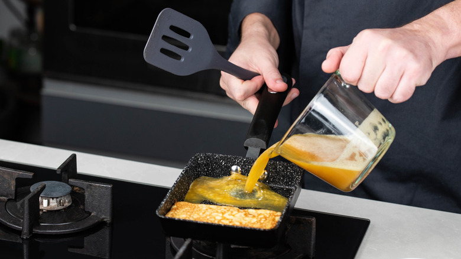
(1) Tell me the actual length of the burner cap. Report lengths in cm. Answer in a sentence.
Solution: It measures roughly 5.1 cm.
